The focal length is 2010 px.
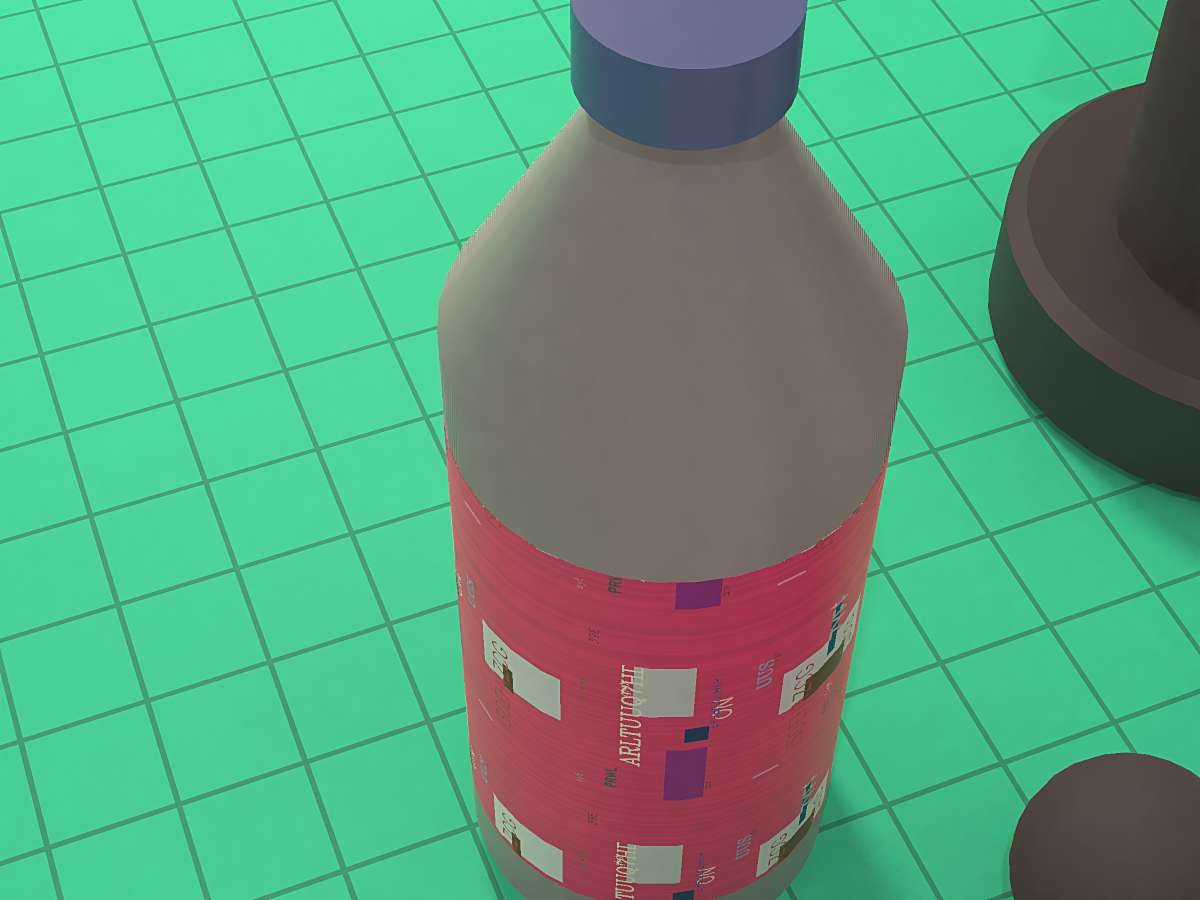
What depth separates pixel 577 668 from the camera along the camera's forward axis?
312mm

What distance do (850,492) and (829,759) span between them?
0.09 metres

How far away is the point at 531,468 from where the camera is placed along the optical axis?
0.28 meters

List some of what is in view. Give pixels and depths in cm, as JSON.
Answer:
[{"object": "bottle", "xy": [665, 466], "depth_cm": 27.3}]

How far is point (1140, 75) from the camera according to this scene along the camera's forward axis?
54.3 cm

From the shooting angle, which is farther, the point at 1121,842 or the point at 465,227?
the point at 465,227

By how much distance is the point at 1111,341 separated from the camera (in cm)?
43.2

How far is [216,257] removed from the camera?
1.625ft

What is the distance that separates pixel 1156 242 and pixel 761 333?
7.77 inches

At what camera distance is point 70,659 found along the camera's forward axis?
1.373ft

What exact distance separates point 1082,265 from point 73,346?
0.23 metres

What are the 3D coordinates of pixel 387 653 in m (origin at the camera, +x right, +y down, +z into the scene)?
(-0.045, 0.043, 0.420)

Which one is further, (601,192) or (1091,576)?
(1091,576)

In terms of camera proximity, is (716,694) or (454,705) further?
(454,705)

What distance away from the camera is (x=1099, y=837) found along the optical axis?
13.70 inches

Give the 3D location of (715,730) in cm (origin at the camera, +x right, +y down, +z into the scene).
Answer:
(1.9, 4.5, 32.2)

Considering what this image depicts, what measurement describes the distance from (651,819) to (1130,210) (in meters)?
0.19

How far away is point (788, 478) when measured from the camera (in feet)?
0.91
